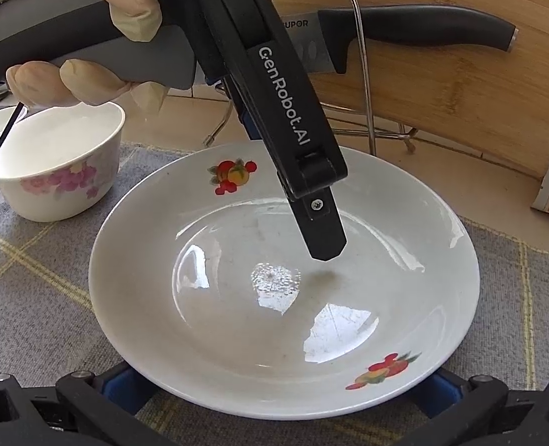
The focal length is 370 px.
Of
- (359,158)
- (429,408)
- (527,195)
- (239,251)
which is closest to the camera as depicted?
(429,408)

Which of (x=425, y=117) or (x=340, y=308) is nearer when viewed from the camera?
(x=340, y=308)

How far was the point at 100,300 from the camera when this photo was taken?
0.12m

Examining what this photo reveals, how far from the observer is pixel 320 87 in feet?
0.83

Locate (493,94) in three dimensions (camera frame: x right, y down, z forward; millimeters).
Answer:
(137, -86, 197)

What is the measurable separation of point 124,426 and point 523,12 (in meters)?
0.29

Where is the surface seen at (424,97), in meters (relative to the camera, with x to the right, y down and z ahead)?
(0.096, -0.084, 0.220)

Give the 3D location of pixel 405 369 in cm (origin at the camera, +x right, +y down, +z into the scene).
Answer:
(4.1, 4.6, 10.6)

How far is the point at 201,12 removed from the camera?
0.396ft

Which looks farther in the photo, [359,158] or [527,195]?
[527,195]

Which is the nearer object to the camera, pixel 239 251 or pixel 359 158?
pixel 239 251

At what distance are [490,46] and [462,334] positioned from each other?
17.6 cm

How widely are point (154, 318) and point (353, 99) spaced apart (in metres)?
0.19

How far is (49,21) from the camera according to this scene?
4.88 inches

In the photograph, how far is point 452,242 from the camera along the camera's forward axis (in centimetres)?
15.3

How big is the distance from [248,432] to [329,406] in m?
0.05

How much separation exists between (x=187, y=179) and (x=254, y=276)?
0.07 meters

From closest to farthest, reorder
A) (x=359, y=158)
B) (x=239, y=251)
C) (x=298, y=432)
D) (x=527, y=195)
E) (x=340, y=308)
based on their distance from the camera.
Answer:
(x=298, y=432), (x=340, y=308), (x=239, y=251), (x=359, y=158), (x=527, y=195)

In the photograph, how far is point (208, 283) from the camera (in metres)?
0.17

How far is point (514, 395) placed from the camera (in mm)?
74

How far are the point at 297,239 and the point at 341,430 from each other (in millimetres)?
101

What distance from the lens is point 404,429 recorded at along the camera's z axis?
0.12m

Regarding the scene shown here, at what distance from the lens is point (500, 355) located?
5.77 inches
